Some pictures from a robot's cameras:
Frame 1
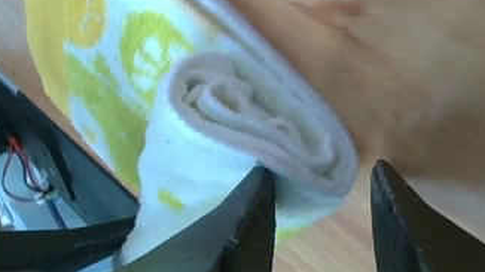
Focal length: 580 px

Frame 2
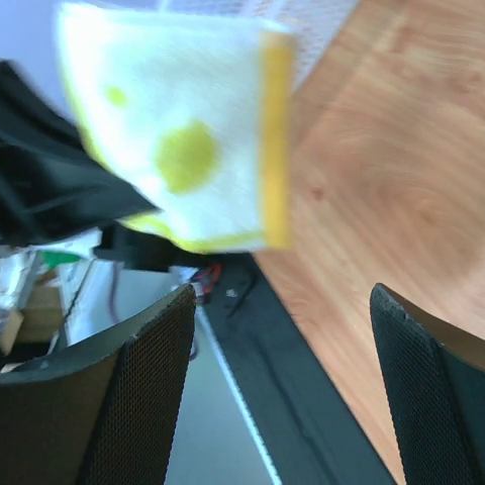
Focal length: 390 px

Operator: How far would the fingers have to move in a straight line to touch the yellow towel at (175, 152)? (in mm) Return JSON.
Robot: {"answer_mm": 87}
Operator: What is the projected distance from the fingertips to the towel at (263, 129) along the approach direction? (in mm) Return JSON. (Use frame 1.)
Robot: {"answer_mm": 7}
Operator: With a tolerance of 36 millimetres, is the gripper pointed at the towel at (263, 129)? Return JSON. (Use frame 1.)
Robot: {"answer": true}
